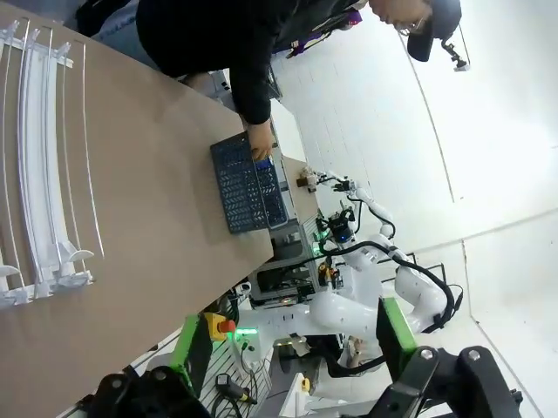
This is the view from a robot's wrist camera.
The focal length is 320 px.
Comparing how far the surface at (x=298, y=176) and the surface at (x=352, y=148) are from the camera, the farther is the surface at (x=352, y=148).
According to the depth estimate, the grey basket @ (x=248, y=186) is 88 centimetres from the camera.
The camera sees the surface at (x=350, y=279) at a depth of 286 centimetres.
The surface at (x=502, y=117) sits 299 centimetres from the camera.
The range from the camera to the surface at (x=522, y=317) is 274 centimetres.
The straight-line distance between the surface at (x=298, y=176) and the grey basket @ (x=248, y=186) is 202 centimetres.
